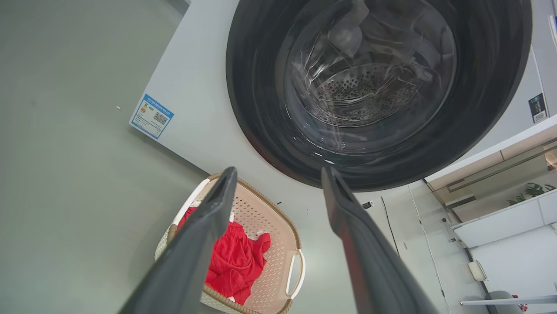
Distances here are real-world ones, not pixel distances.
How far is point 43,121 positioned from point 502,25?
831mm

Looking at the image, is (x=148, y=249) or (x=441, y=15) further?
(x=148, y=249)

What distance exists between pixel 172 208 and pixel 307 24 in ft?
1.624

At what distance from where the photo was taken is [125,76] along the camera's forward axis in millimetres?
628

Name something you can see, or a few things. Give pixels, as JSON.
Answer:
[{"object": "small dark label", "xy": [538, 107]}]

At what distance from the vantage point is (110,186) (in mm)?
456

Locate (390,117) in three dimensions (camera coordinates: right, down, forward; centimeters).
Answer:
(24.4, -10.9, 46.1)

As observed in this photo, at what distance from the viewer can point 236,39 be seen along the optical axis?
1.145ft

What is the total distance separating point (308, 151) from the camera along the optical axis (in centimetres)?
48.1

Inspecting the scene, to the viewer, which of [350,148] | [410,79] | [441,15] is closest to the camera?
[441,15]

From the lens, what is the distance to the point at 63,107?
46.4cm

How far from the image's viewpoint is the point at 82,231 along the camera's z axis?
0.378 metres

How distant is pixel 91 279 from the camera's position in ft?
1.146

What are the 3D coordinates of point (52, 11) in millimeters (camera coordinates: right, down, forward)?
(-650, -444, 548)

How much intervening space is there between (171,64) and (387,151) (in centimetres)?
49.4

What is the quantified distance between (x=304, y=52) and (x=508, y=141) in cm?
44.5

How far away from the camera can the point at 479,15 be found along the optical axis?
27.3 centimetres

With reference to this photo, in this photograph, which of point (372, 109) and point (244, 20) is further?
point (372, 109)
